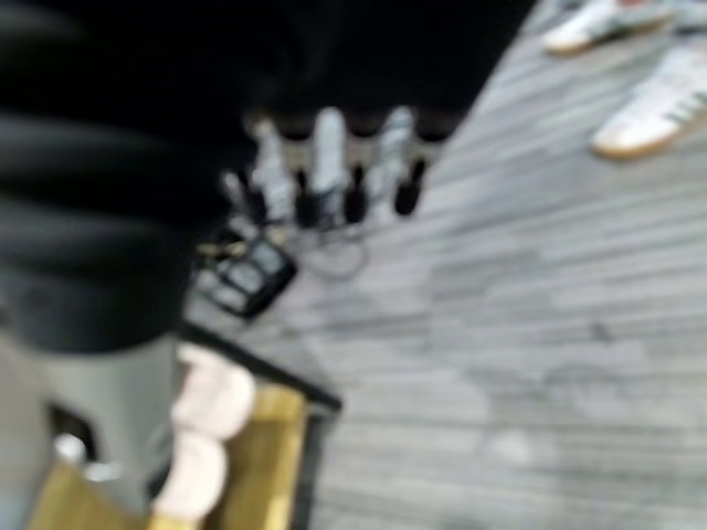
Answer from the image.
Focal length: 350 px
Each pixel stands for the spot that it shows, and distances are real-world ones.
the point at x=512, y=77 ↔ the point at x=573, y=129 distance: 33.4 cm
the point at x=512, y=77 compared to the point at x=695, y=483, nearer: The point at x=695, y=483
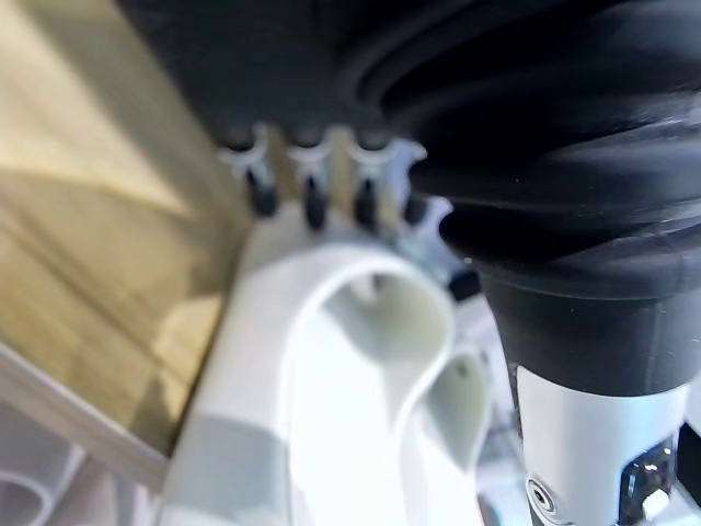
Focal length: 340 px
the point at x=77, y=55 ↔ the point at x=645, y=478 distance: 25.4 cm
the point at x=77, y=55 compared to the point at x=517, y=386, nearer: The point at x=517, y=386
